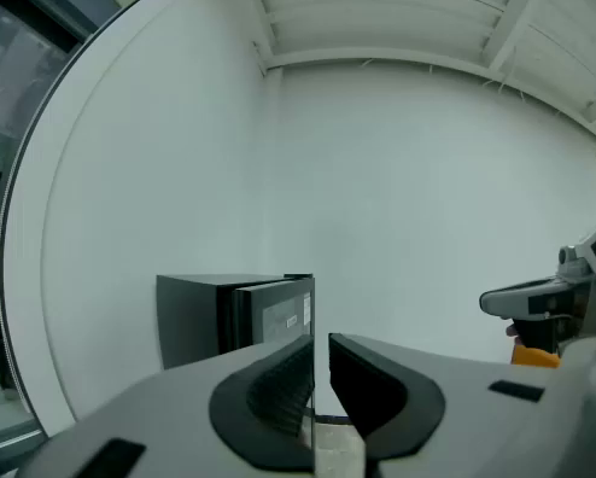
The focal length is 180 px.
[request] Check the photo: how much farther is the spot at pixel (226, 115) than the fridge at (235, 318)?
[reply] 54.1 cm.
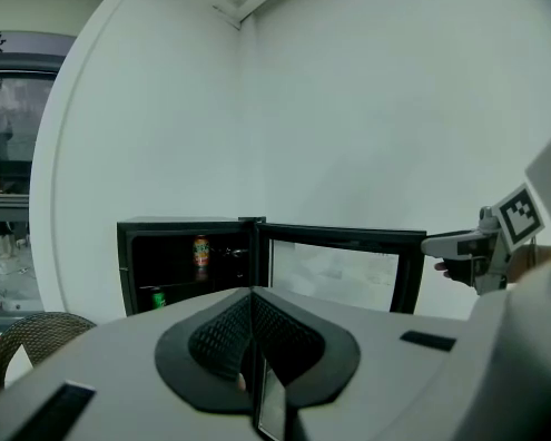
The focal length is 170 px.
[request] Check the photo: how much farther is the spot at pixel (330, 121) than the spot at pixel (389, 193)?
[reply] 9.9 cm.
